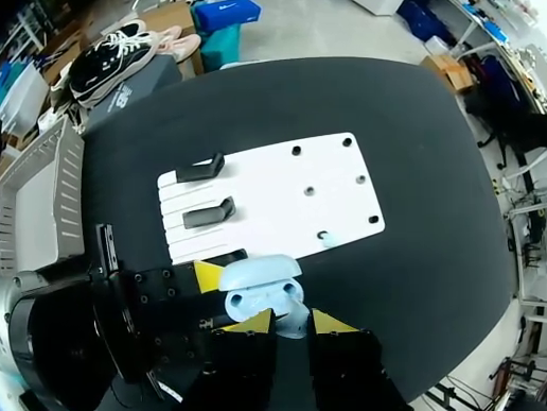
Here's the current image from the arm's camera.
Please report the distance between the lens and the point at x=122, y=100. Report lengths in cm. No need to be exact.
47 centimetres.
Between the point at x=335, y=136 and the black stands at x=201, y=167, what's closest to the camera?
The black stands at x=201, y=167.
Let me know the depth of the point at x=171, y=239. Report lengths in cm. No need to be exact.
27 centimetres.
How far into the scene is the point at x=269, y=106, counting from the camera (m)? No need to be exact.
0.33 metres.
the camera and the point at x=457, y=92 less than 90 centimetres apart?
No.
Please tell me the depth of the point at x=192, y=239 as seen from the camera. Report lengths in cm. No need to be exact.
28 centimetres.
